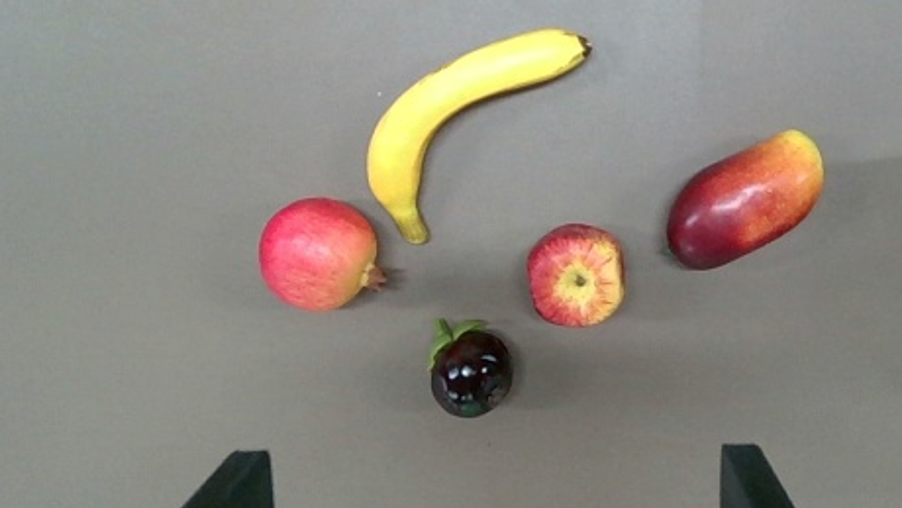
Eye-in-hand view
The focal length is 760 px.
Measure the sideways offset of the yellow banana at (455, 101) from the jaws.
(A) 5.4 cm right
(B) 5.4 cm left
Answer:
(B) 5.4 cm left
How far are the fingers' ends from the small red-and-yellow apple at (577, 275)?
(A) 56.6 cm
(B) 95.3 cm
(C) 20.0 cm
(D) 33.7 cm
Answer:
(D) 33.7 cm
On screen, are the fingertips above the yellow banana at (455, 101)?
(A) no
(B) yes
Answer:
(A) no
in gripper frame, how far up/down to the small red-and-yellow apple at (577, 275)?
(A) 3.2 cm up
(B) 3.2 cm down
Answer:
(B) 3.2 cm down
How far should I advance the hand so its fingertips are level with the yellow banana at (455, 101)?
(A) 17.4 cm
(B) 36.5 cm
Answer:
(B) 36.5 cm
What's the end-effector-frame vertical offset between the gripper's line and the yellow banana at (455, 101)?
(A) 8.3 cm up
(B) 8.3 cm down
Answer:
(A) 8.3 cm up
